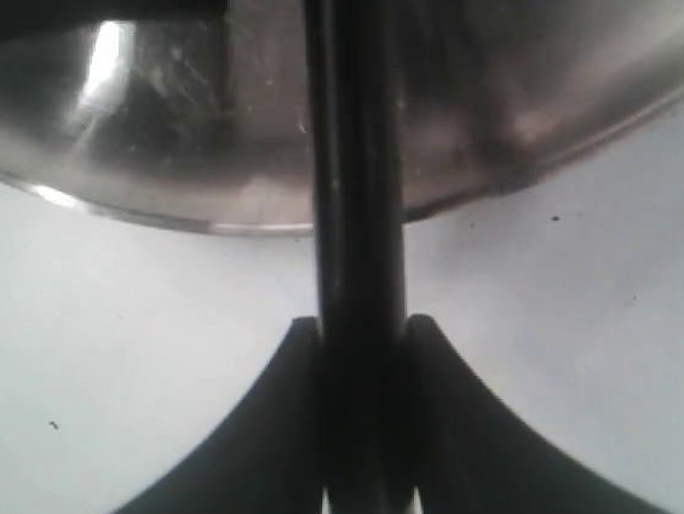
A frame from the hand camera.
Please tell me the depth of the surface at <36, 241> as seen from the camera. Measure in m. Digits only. 0.167
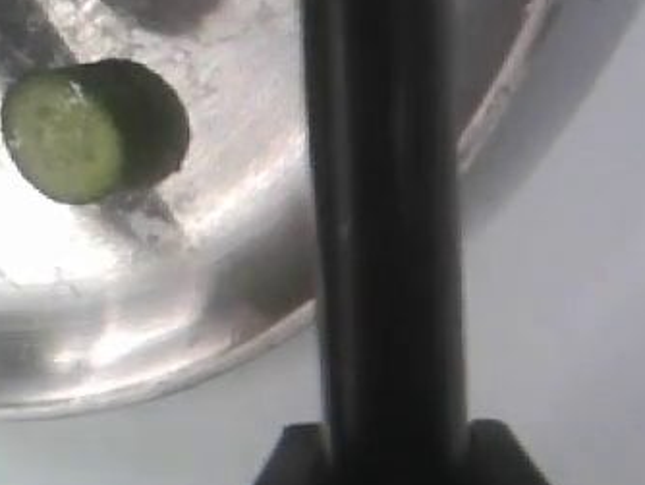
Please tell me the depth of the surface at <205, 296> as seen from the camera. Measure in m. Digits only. 0.189
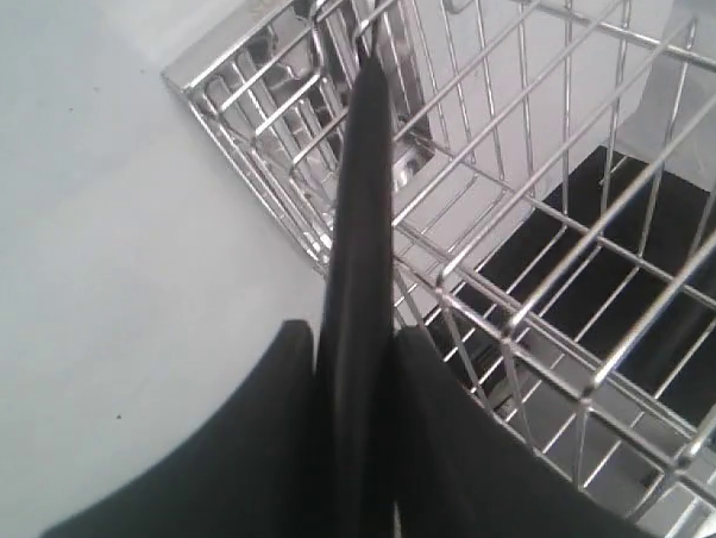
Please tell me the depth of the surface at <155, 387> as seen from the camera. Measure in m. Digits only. 0.283
